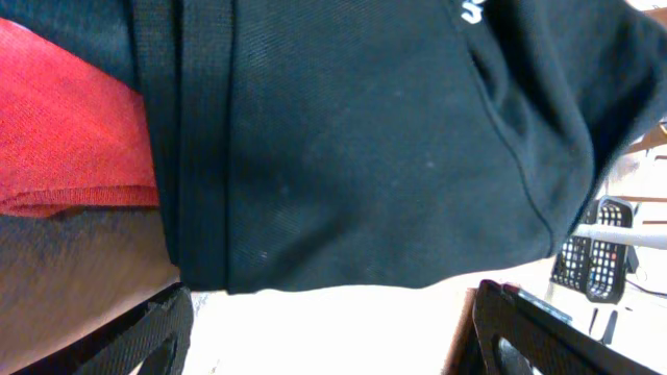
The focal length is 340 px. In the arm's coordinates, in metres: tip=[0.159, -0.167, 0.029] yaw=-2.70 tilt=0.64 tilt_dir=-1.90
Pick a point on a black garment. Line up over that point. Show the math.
Black garment: pixel (390, 139)
Going straight down, the gripper lands at: (304, 293)
Error right in the picture ≈ 0.025 m
Error up in the picture ≈ 0.050 m
Picture right, in the arm's axes = (cos(yaw), sin(yaw)) = (cos(-2.70), sin(-2.70)) = (-0.904, -0.427)
Picture up, in the arm's axes = (-sin(yaw), cos(yaw)) = (0.427, -0.904)
Move = error right × picture right + error up × picture up = 0.025 × (-0.904, -0.427) + 0.050 × (0.427, -0.904) = (-0.001, -0.056) m
New position = tip + move = (0.159, -0.167) + (-0.001, -0.056) = (0.158, -0.223) m
Length of the move = √((-0.001)² + (-0.056)²) = 0.056 m
Already lined up (within 0.02 m)? 0.056 ≥ 0.02, so no
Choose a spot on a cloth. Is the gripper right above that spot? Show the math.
Cloth: pixel (75, 145)
Going straight down, the gripper lands at: (304, 293)
Error right in the picture ≈ -0.063 m
Error up in the picture ≈ 0.044 m
Picture right, in the arm's axes = (cos(yaw), sin(yaw)) = (cos(-2.70), sin(-2.70)) = (-0.904, -0.427)
Picture up, in the arm's axes = (-sin(yaw), cos(yaw)) = (0.427, -0.904)
Move = error right × picture right + error up × picture up = -0.063 × (-0.904, -0.427) + 0.044 × (0.427, -0.904) = (0.076, -0.013) m
New position = tip + move = (0.159, -0.167) + (0.076, -0.013) = (0.235, -0.180) m
Length of the move = √(0.076² + (-0.013)²) = 0.077 m
Lined up (within 0.02 m)? 0.077 ≥ 0.02, so no
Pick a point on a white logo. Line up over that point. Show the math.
White logo: pixel (471, 15)
Going straight down, the gripper lands at: (304, 293)
Error right in the picture ≈ 0.060 m
Error up in the picture ≈ 0.100 m
Picture right, in the arm's axes = (cos(yaw), sin(yaw)) = (cos(-2.70), sin(-2.70)) = (-0.904, -0.427)
Picture up, in the arm's axes = (-sin(yaw), cos(yaw)) = (0.427, -0.904)
Move = error right × picture right + error up × picture up = 0.060 × (-0.904, -0.427) + 0.100 × (0.427, -0.904) = (-0.012, -0.116) m
New position = tip + move = (0.159, -0.167) + (-0.012, -0.116) = (0.147, -0.283) m
Length of the move = √((-0.012)² + (-0.116)²) = 0.117 m
Already lined up (within 0.02 m)? 0.117 ≥ 0.02, so no
